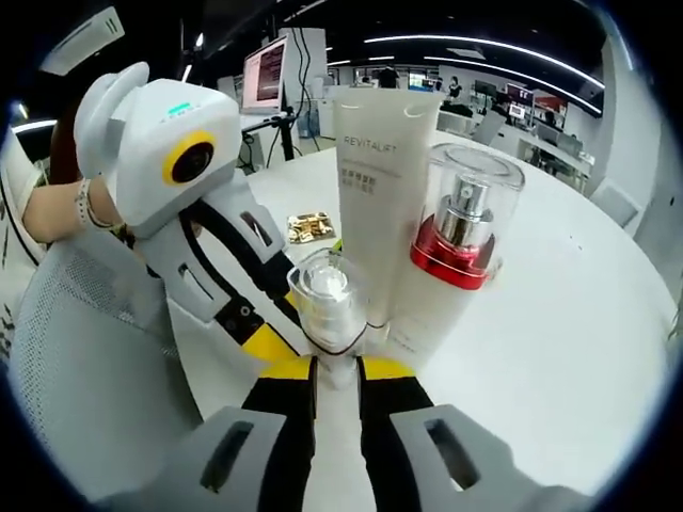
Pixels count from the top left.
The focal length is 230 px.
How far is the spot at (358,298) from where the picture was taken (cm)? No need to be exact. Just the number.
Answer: 9
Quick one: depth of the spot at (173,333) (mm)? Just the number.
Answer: 199
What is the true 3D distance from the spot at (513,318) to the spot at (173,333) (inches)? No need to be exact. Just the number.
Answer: 15
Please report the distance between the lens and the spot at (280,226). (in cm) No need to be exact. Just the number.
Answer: 33
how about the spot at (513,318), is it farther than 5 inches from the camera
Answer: yes
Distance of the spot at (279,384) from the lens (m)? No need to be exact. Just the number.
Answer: 0.08
